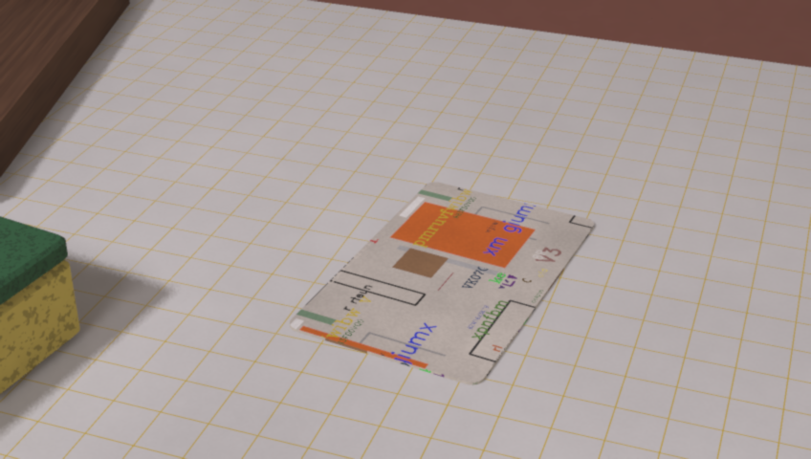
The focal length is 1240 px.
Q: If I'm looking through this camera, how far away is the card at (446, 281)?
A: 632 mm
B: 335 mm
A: B: 335 mm
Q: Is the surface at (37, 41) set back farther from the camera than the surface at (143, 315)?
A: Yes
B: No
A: A: Yes
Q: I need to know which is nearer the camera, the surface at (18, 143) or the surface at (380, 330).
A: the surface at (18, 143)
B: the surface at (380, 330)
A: B: the surface at (380, 330)
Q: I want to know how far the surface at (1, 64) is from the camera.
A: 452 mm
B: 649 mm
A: A: 452 mm
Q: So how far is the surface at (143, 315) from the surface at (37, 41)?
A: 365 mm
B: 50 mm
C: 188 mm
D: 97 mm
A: C: 188 mm
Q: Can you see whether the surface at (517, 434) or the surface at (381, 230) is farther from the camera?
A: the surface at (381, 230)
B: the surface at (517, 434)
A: A: the surface at (381, 230)
